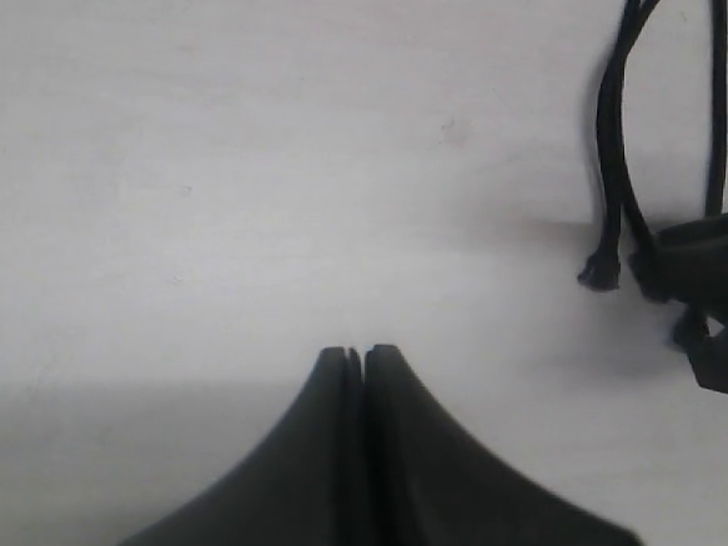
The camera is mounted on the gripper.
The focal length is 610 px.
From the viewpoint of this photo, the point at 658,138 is 14 in away.
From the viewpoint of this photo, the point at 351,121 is 12 in away.
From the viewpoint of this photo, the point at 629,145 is 14 in away.
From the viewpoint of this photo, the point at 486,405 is 12 in away.
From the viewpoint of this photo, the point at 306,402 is 4 in away.
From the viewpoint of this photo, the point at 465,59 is 13 in away.
